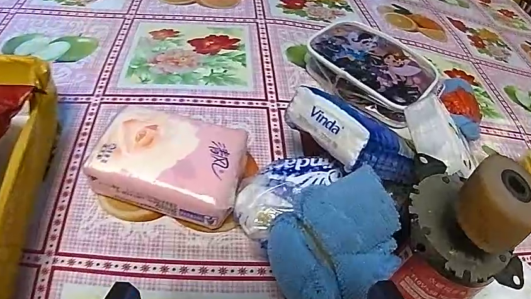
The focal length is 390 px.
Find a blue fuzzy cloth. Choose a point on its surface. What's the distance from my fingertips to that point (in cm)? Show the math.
Where the fingertips would meet: pixel (252, 286), depth ~ 13.1 cm
Blue fuzzy cloth: pixel (332, 238), depth ~ 14.4 cm
Forward = object depth - fingertip depth = 14.4 - 13.1 = 1.3 cm
Right of the fingertips ~ 3.0 cm
Down from the fingertips ~ -1.5 cm
Straight-line distance = sqrt(forward**2 + right**2 + down**2) = sqrt(1.3**2 + 3.0**2 + (-1.5)**2) = 3.6 cm
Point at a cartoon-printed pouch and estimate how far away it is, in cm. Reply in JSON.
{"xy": [373, 65], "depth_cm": 27.0}
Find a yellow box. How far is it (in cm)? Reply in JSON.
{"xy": [11, 226], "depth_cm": 15.0}
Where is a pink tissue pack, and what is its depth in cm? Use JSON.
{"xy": [172, 166], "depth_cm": 18.9}
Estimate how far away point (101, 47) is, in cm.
28.7
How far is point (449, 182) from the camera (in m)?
0.168
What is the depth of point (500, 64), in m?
0.387
